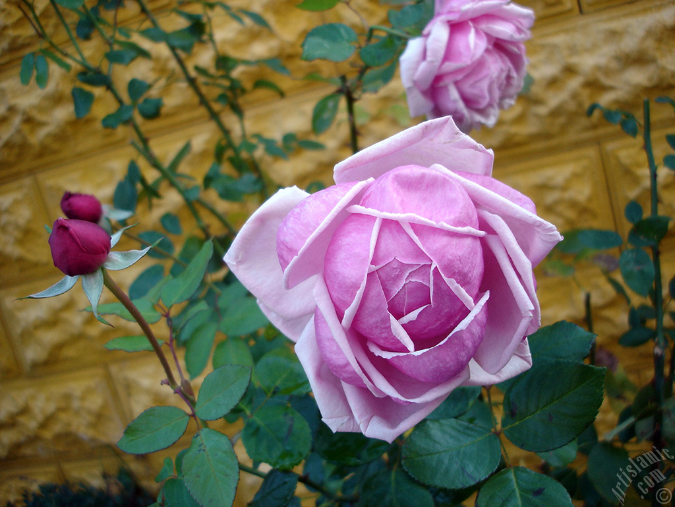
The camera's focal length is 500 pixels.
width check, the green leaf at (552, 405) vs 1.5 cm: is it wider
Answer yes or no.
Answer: yes
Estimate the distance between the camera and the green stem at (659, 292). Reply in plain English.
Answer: From the lens, the green stem at (659, 292) is about 25.6 cm away.
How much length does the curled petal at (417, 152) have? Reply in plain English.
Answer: Along its longest axis, the curled petal at (417, 152) measures 4.9 cm.
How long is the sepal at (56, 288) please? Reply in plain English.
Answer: The estimated length of the sepal at (56, 288) is 2.3 cm.
